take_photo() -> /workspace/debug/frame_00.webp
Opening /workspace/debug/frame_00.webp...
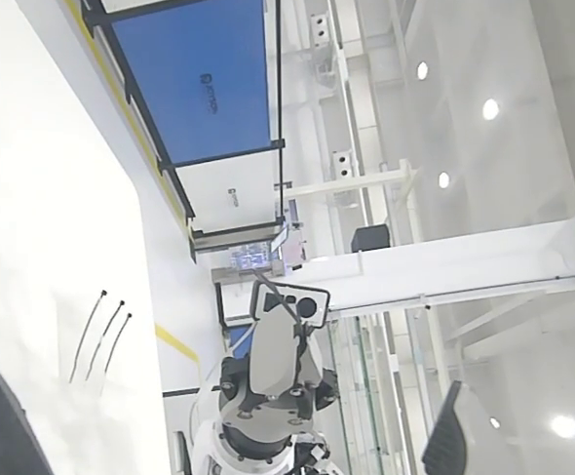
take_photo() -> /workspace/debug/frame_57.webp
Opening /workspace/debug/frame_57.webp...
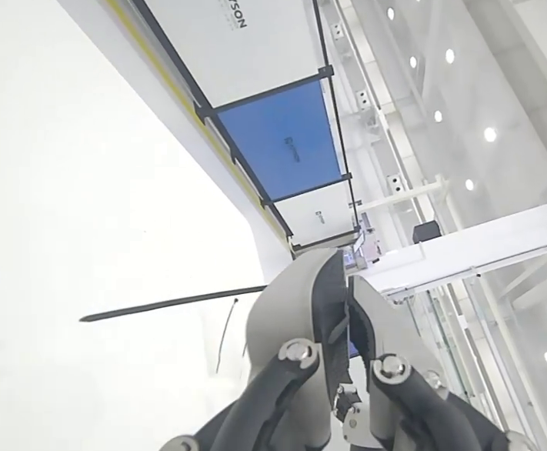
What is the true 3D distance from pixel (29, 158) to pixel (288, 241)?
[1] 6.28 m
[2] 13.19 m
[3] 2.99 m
3
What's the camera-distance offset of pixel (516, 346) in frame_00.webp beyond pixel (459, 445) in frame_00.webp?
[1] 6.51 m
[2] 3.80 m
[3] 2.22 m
2
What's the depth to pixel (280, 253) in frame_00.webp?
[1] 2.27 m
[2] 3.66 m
2
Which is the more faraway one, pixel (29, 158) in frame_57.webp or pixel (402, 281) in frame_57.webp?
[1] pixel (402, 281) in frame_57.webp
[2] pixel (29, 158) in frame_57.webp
1
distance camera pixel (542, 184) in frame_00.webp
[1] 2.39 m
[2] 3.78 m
2
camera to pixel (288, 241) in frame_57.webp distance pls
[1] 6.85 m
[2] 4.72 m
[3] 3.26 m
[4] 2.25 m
3
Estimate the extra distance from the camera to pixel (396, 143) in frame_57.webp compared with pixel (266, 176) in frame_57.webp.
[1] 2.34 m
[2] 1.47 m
1
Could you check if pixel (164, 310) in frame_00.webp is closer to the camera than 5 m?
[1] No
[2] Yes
2
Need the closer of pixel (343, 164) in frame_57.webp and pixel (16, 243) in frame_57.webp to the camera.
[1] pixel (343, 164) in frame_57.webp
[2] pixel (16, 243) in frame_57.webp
2
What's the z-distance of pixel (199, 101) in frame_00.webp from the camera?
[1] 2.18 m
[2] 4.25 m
1
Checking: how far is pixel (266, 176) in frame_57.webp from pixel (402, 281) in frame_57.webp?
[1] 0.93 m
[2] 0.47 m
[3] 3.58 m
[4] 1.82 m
4
